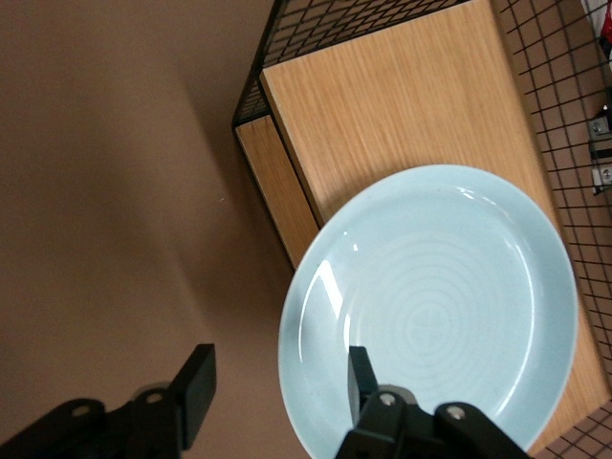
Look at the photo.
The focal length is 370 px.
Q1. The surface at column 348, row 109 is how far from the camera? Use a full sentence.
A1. In camera coordinates, the surface at column 348, row 109 has a depth of 203mm.

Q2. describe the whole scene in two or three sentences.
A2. a glossy light blue plate with faint circular ridges rests over light wood panels, with black wire mesh around them. the left side is a plain brown surface. two black gripper fingers come in from the bottom, one of them overlapping the plate.

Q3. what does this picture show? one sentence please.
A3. a shiny pale blue plate sits over light wooden pieces beside black wire mesh, with black gripper fingers at the bottom of the view.

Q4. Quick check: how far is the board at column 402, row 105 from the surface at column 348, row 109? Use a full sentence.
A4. The direct distance between the board at column 402, row 105 and the surface at column 348, row 109 works out to 33mm.

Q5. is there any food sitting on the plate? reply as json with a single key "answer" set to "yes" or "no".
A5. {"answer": "no"}

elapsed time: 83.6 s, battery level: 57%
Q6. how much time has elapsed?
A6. 83.6 s

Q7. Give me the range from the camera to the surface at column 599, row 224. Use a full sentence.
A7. The surface at column 599, row 224 appears at a camera distance of 473mm.

